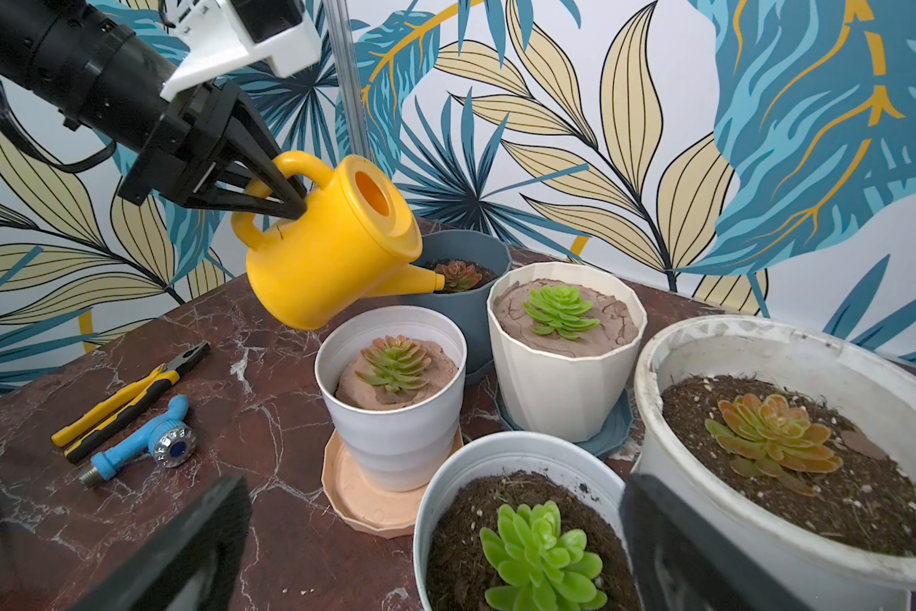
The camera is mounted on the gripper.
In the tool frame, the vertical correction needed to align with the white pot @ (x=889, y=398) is 9.0 cm down.
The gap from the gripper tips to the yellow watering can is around 22.5 cm.
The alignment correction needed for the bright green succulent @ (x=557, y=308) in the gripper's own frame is 11.0 cm right and 10.0 cm down.
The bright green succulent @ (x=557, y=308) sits 28.4 cm from the gripper's fingertips.
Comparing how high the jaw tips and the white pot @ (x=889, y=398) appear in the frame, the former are lower.
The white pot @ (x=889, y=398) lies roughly 32.5 cm from the fingertips.
